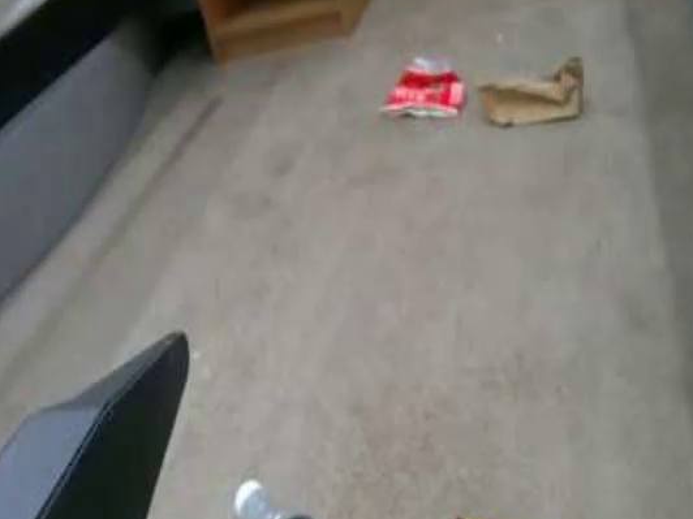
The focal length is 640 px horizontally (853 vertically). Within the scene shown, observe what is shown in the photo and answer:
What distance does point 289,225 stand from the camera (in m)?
1.087

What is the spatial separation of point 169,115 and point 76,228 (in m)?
0.384

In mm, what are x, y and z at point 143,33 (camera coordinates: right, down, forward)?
(-553, -467, 1809)

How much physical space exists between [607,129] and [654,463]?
541mm

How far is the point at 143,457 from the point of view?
111 mm

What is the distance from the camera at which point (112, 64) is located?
155.6 cm

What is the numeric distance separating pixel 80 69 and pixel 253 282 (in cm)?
68.7

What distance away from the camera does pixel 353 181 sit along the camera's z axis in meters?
1.131

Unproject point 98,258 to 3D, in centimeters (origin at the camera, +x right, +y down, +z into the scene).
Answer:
(-44.7, -0.2, 119.8)

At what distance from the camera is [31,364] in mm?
1021

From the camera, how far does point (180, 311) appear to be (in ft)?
3.301

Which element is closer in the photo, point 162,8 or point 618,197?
point 618,197

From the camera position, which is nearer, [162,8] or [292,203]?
[292,203]

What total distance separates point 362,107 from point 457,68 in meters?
0.211

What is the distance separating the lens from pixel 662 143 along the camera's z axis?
944mm

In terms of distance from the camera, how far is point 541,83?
3.537 ft

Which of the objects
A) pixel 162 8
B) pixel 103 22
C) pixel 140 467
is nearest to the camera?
pixel 140 467

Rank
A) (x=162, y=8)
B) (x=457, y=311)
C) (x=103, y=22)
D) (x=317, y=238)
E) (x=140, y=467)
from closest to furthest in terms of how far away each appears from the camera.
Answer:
1. (x=140, y=467)
2. (x=457, y=311)
3. (x=317, y=238)
4. (x=103, y=22)
5. (x=162, y=8)

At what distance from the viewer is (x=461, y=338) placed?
785 millimetres

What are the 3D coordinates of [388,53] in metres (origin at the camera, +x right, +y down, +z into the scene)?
(0.102, -0.363, 1.511)

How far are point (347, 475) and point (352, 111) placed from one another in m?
0.770

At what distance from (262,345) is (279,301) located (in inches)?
2.98

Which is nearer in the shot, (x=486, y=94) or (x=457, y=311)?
(x=457, y=311)
